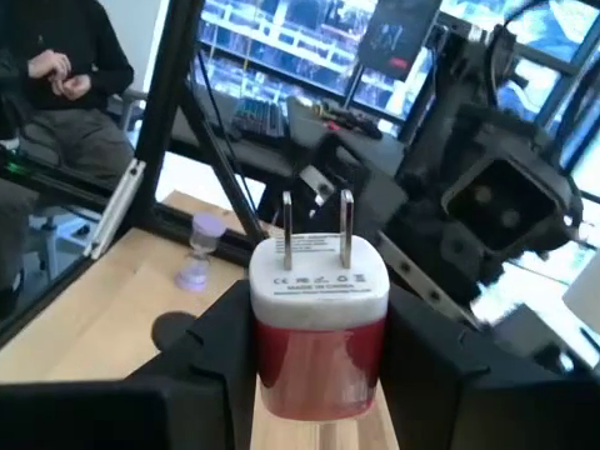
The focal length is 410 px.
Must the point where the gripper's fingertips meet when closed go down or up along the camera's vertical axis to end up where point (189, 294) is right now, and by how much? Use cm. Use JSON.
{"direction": "down", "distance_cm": 7.3}

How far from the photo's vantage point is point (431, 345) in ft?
0.232

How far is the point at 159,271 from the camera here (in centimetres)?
54.7

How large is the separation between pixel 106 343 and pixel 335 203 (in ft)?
1.069

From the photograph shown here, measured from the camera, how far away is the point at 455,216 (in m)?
0.221

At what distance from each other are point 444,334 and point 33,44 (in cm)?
157.5

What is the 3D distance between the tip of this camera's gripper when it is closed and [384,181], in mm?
113

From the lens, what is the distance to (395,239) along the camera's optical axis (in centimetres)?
21.9

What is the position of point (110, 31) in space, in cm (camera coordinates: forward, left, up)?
(141.9, 68.5, 69.9)

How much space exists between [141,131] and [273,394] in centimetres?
54.5

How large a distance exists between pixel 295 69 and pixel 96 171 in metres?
2.087

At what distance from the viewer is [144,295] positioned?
494 millimetres

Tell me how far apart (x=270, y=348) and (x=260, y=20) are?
124.75 inches

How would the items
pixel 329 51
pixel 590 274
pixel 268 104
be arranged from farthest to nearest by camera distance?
pixel 329 51 → pixel 268 104 → pixel 590 274

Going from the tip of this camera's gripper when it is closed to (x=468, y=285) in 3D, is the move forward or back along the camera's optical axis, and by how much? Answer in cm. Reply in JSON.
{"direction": "forward", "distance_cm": 10.6}

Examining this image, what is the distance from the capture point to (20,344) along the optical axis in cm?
36.8

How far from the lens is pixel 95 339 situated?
0.407m

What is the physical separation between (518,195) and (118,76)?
155.9 centimetres

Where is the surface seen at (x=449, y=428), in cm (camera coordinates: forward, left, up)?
(6.6, -2.4, -3.3)

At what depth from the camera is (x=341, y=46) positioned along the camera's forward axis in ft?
9.696

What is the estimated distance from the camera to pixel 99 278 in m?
0.489

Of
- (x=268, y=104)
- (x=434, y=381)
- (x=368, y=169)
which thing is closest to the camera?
(x=434, y=381)

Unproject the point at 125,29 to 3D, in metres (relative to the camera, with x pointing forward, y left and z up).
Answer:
(1.802, 0.800, 0.897)

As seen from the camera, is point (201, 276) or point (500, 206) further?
point (201, 276)

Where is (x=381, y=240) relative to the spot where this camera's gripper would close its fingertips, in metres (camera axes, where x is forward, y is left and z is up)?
(0.109, -0.038, 0.010)

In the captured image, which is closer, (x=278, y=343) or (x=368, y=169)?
(x=278, y=343)

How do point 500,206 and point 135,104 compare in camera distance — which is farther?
point 135,104
